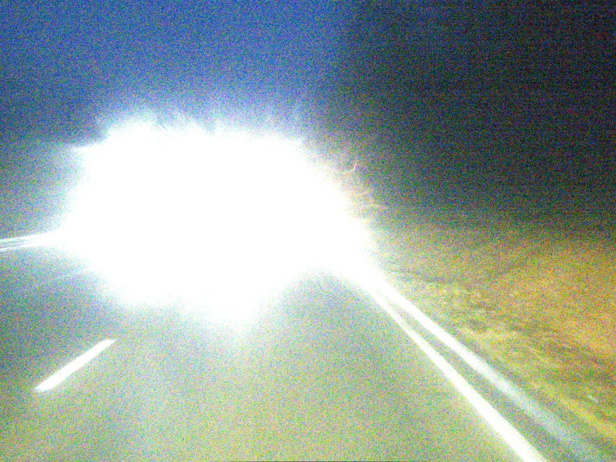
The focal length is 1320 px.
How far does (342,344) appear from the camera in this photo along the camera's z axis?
1456 centimetres

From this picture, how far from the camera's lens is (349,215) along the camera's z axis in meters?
54.2

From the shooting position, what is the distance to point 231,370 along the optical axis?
1224cm

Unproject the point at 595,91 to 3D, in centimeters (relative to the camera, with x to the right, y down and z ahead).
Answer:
(601, -290, 2753)

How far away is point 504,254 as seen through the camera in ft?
92.4

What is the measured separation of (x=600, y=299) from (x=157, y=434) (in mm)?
8750

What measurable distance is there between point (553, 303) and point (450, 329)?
230 cm

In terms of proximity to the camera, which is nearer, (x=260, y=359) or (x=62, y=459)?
(x=62, y=459)

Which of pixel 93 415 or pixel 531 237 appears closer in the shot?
pixel 93 415

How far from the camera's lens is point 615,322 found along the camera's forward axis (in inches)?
561

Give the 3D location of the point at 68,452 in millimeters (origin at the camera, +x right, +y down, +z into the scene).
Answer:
(-1492, 1372, 8217)

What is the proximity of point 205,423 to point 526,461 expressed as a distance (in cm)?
232

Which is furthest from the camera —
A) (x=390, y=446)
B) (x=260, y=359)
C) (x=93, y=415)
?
(x=260, y=359)

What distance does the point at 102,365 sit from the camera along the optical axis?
1286 centimetres

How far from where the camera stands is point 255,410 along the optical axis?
9761 millimetres

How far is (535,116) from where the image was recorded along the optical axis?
34708mm

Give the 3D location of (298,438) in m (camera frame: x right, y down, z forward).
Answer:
(-0.06, 1.35, 8.62)

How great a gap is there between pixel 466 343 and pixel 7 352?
16.3 feet

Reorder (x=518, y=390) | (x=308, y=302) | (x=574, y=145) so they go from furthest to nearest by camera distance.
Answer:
(x=574, y=145) → (x=308, y=302) → (x=518, y=390)

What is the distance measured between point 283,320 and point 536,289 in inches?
158

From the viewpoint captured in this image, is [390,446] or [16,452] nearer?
[16,452]

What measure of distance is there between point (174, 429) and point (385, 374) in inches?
138

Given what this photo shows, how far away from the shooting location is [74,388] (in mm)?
10946
